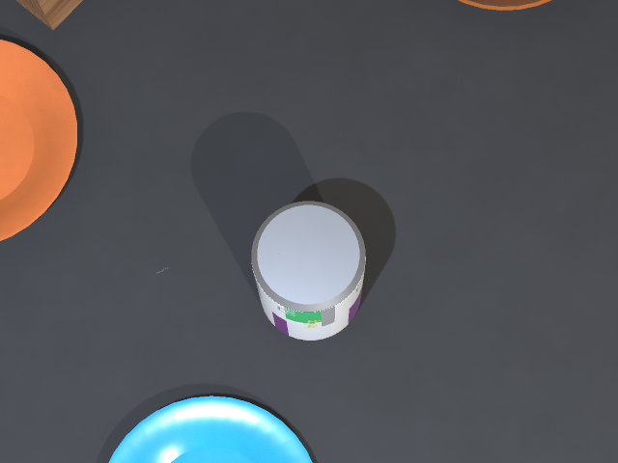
[request] Report the depth value at the can at 309,269. (in meters) Reply in plain English.
[reply] Seen from the camera, the can at 309,269 lies at a depth of 0.75 metres.
[request] what depth is the spot at 257,71 at
(in meters) Reply in plain English.
[reply] The spot at 257,71 is at a depth of 0.90 metres.
[request] Which one is more distant from the lens: the spot at 68,135 or the spot at 297,306? Reply in plain English.
[reply] Between the spot at 68,135 and the spot at 297,306, the greater distance from the camera belongs to the spot at 68,135.
[request] How far back from the lens is the spot at 140,114 in meters? Reply in plain English.
[reply] Measured from the camera, the spot at 140,114 is 0.90 metres away.
[request] In this picture, how far from the camera is the spot at 225,452 in meters? Reply in plain English.
[reply] From the viewpoint of this photo, the spot at 225,452 is 0.82 metres away.
[request] is the camera less than 2 metres away from the spot at 28,65
[reply] yes
[request] Find the distance between the spot at 263,250 and the camera. (in meters) Reply in plain English.
[reply] The spot at 263,250 sits 0.75 metres from the camera.
